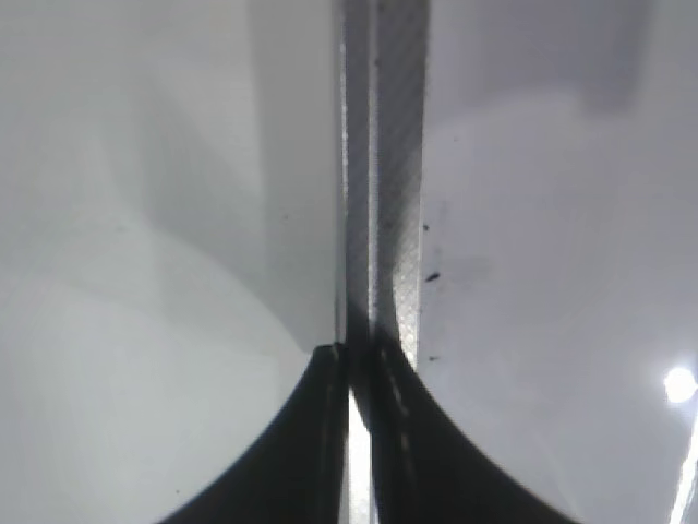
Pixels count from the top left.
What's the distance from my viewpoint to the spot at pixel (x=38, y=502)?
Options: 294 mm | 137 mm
137 mm

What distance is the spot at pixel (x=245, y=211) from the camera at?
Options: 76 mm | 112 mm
112 mm

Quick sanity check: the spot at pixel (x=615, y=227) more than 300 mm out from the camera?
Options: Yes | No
No

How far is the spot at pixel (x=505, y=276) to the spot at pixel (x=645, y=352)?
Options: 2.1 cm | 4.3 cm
4.3 cm

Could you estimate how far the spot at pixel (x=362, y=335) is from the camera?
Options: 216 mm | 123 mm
123 mm

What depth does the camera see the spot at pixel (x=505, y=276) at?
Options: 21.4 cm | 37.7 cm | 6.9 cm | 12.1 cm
12.1 cm

